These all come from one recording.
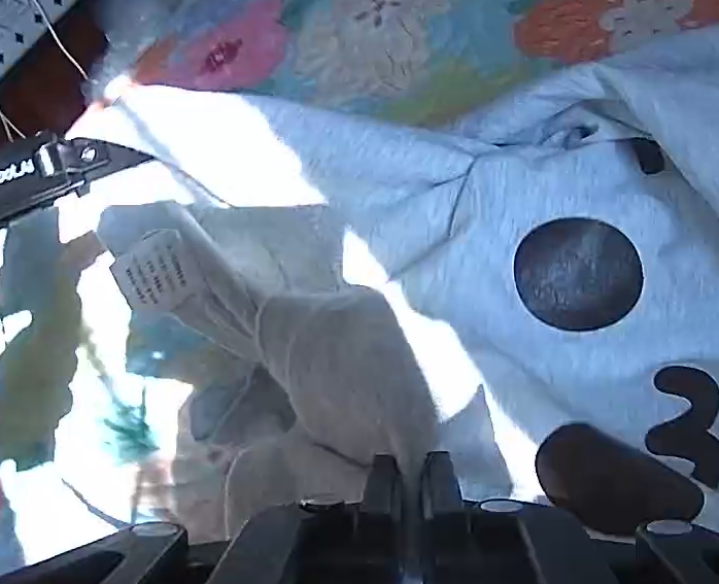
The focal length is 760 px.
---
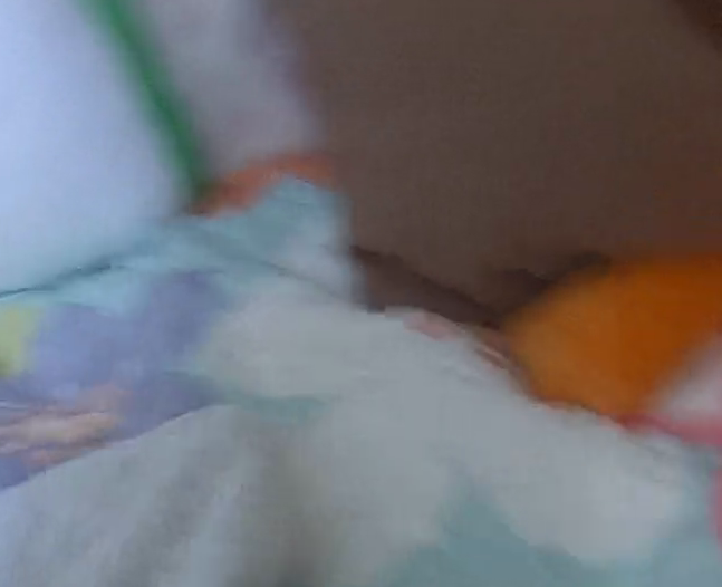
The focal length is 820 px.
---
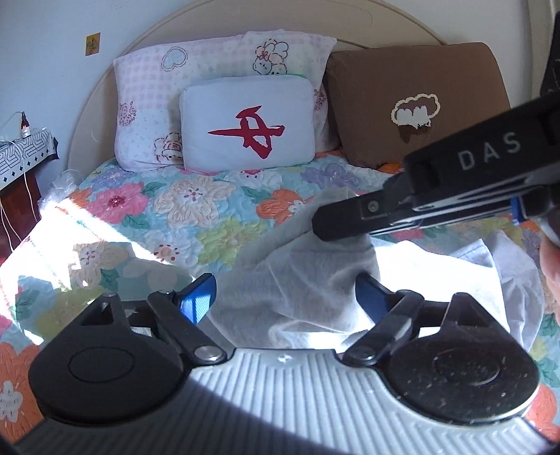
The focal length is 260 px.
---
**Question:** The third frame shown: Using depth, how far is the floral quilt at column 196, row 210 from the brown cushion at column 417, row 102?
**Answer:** ~0.617 metres

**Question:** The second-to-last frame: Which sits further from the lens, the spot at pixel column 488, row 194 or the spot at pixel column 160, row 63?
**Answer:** The spot at pixel column 160, row 63

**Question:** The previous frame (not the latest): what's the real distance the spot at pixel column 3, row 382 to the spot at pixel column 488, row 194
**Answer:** ~0.204 metres

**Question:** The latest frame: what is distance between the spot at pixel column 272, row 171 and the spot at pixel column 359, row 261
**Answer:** ~0.496 metres

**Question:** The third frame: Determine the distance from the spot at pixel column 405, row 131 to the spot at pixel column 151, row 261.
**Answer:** ~0.661 metres

